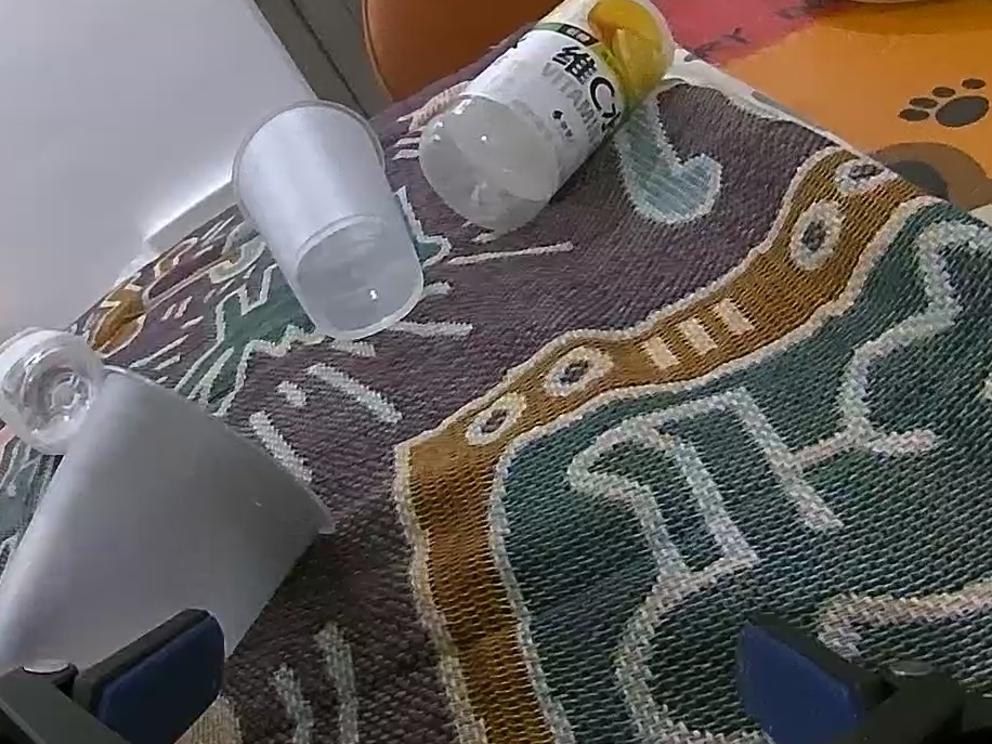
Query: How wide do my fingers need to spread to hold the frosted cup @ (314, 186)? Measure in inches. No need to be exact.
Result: 2
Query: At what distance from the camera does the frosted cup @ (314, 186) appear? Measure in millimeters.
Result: 343
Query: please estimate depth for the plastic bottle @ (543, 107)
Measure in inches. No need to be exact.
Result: 12
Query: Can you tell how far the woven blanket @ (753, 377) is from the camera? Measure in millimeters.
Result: 207
